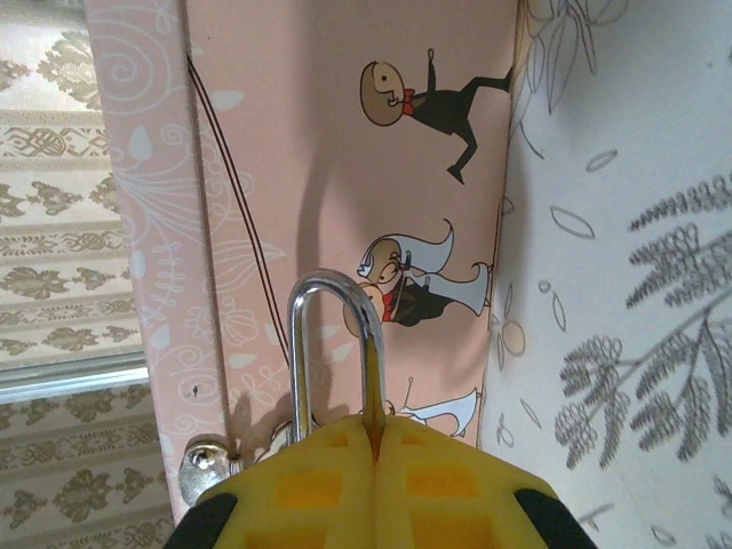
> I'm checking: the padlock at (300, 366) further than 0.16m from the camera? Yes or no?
no
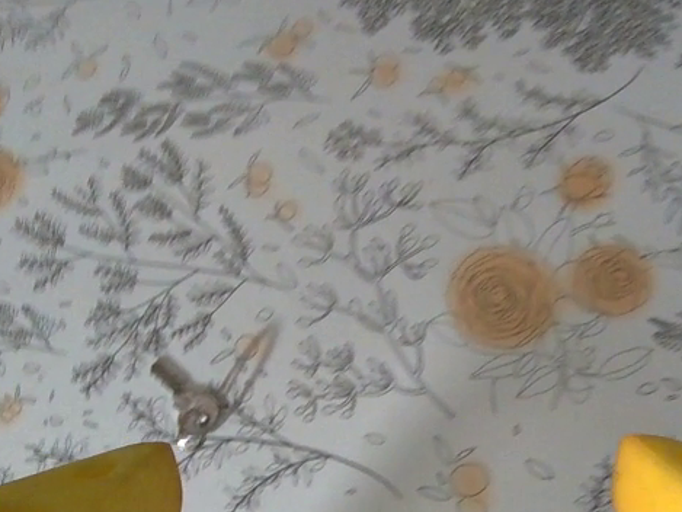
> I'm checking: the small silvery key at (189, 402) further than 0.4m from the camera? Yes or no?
no
